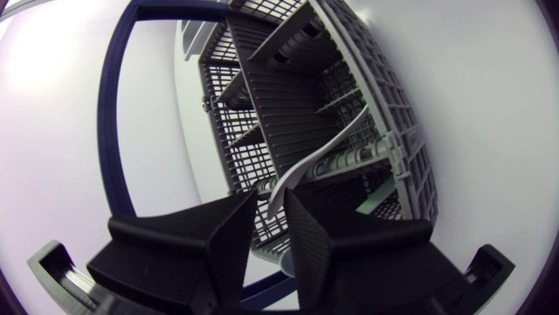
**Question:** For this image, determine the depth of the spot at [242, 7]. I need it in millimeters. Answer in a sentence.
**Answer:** I'd say 157mm.

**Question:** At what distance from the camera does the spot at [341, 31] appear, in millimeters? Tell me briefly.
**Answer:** Estimated at 87mm.

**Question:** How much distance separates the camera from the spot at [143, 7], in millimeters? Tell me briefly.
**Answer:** Roughly 100mm.

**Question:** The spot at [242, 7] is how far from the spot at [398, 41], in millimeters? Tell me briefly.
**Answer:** ~156mm

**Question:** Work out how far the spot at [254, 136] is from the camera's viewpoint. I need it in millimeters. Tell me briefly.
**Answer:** Approximately 192mm.

